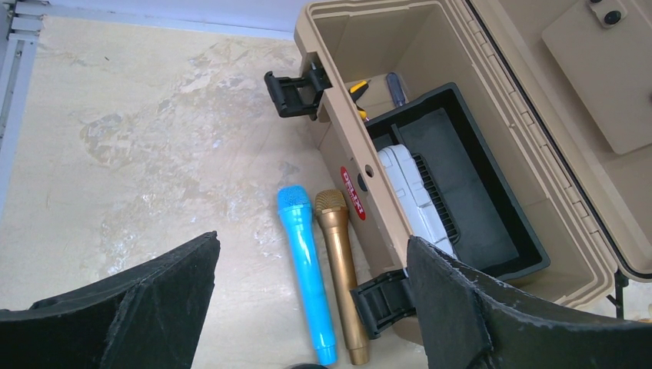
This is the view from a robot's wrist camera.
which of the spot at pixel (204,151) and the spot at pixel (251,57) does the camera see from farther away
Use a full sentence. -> Of the pair the spot at pixel (204,151) and the spot at pixel (251,57), the one farther out is the spot at pixel (251,57).
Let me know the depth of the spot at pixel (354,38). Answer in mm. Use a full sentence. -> Seen from the camera, the spot at pixel (354,38) lies at a depth of 465 mm.
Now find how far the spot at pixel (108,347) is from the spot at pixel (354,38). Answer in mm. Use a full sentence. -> distance from the spot at pixel (354,38) to the spot at pixel (108,347) is roughly 470 mm
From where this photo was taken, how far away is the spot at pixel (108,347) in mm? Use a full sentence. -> The estimated depth of the spot at pixel (108,347) from the camera is 72 mm.
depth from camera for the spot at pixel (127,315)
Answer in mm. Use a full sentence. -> Along the camera's viewing axis, the spot at pixel (127,315) is 78 mm out.
